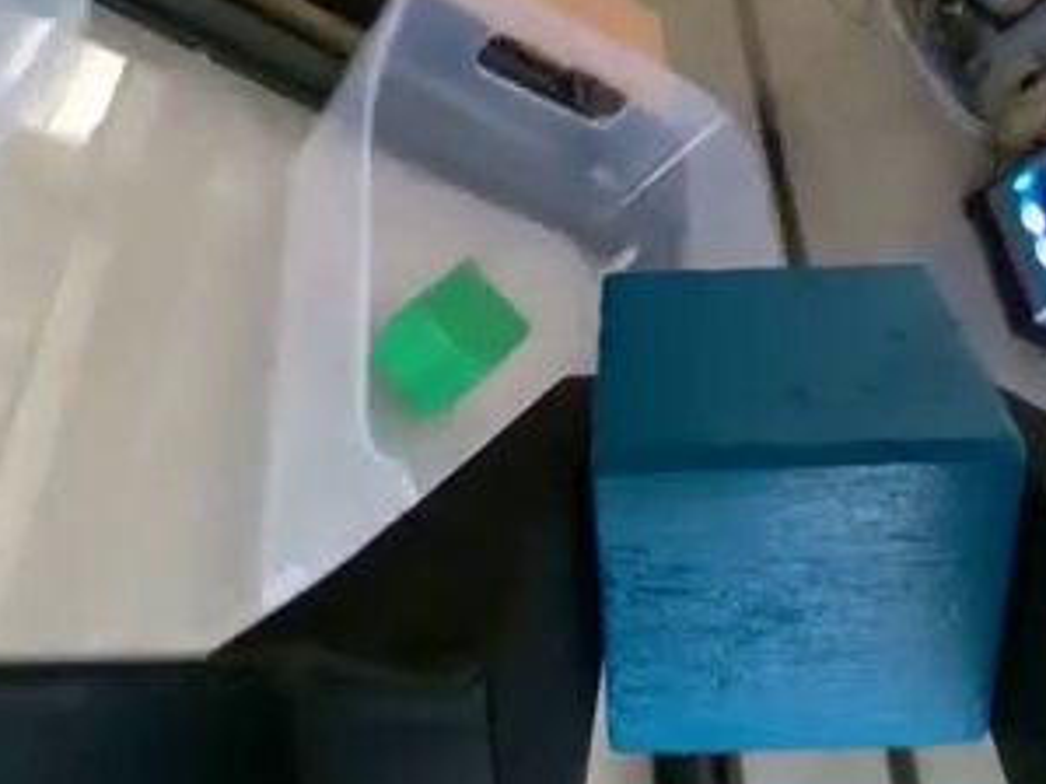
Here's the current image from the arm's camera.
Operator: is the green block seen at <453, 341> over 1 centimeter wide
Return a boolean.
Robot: true
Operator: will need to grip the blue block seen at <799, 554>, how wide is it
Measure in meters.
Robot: I'd put it at 0.03 meters.
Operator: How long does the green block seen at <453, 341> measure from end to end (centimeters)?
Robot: About 4 centimeters.
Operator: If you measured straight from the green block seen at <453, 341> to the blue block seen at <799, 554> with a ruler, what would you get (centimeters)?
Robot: Best guess: 24 centimeters.
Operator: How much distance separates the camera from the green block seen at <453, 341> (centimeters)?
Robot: Around 32 centimeters.
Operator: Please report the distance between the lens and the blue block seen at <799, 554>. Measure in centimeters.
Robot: Approximately 8 centimeters.
